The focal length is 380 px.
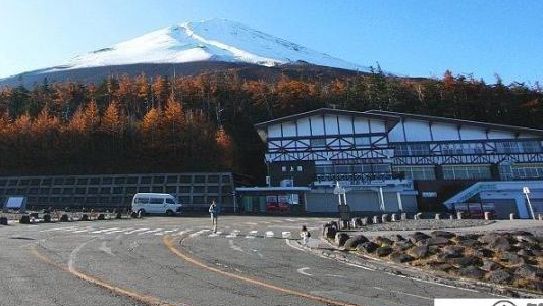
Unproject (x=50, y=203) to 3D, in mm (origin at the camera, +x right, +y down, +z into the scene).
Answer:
(-29163, 6616, 48787)

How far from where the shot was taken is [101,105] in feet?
219

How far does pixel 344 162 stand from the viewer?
48495mm

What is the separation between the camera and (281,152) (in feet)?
164

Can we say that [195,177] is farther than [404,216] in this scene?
Yes

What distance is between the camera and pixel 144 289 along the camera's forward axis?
284 inches

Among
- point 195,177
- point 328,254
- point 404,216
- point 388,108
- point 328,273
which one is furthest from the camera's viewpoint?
point 388,108

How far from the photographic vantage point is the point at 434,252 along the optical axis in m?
11.5

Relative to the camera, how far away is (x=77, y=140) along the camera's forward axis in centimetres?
5291

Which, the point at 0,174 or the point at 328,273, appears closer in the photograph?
the point at 328,273

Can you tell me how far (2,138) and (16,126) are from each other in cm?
245

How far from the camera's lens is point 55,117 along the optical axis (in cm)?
5648

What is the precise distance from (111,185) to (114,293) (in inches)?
1793

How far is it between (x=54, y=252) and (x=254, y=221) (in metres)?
19.9

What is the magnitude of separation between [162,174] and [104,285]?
4216 cm

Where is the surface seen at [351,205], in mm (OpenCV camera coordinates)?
(9741, 6339, 46793)

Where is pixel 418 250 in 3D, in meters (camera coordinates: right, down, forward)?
(4.35, 2.88, 11.59)

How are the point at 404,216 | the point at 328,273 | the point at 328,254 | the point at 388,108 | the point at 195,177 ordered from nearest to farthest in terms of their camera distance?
the point at 328,273 → the point at 328,254 → the point at 404,216 → the point at 195,177 → the point at 388,108

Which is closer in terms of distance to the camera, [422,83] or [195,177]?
[195,177]

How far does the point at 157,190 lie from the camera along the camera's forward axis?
155ft

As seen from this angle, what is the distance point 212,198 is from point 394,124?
82.0ft

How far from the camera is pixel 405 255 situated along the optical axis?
11.5 m

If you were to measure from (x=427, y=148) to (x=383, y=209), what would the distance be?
1052cm
